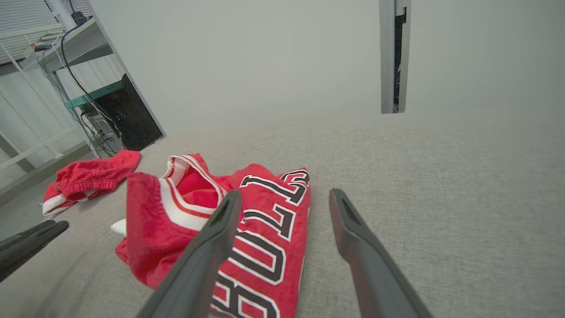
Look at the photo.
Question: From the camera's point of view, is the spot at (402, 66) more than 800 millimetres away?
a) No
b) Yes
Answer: a

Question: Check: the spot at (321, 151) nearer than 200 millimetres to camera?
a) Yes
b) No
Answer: b

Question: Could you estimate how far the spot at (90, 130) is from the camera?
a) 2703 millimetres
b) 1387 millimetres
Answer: b

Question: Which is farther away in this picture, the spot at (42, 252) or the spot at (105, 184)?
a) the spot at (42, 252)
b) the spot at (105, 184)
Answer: b

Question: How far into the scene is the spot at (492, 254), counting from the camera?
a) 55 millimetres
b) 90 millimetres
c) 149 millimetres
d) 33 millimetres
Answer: c

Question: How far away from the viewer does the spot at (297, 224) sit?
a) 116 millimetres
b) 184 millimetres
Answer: b

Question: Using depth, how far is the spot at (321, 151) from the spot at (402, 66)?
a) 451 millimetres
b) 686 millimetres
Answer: a

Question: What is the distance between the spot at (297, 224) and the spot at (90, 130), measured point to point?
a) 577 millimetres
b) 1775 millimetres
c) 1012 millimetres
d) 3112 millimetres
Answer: b

